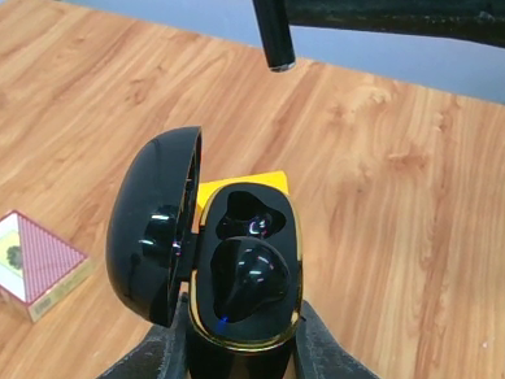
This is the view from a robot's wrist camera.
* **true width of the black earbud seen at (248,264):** 15 millimeters
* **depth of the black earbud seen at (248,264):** 107 millimeters
